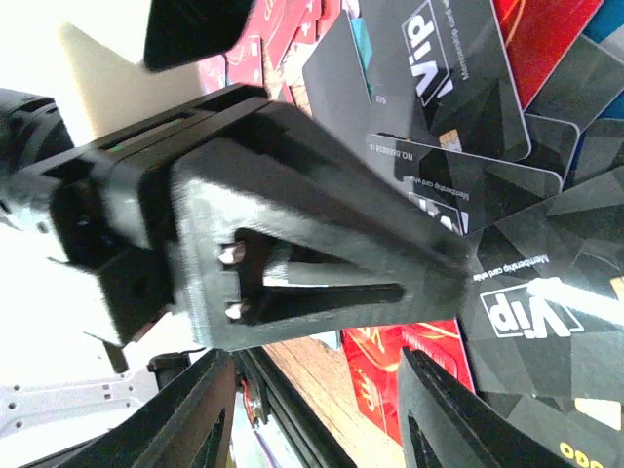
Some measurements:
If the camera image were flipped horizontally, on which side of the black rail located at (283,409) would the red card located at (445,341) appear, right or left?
left
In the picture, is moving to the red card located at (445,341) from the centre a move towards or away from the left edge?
away from
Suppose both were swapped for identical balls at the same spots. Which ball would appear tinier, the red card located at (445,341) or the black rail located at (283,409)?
the black rail
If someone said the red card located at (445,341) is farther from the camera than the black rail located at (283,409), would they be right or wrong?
wrong
